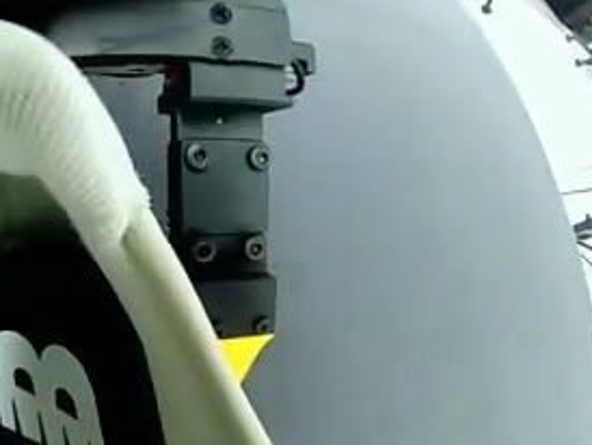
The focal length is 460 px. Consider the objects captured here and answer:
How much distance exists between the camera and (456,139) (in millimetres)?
272

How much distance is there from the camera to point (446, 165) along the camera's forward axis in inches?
10.05

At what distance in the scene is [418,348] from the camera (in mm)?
197

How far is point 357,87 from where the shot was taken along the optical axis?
0.810ft

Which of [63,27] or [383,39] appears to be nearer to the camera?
[63,27]

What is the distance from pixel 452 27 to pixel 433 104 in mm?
125

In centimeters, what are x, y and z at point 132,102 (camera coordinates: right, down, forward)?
(-6.5, -5.3, 18.1)

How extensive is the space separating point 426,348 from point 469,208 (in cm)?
9.3

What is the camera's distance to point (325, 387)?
168 millimetres

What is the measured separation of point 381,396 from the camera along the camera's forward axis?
7.03 inches

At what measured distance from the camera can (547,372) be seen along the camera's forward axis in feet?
0.792

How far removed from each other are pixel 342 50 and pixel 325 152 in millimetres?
82

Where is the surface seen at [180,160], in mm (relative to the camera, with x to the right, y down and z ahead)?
(-23, -13, 93)

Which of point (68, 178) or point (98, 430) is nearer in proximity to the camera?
point (68, 178)

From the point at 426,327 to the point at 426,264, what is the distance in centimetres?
3.1

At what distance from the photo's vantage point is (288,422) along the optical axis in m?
0.156

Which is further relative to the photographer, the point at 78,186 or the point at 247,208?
the point at 247,208

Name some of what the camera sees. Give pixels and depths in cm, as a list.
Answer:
- insole [46, 439]: 8.4 cm
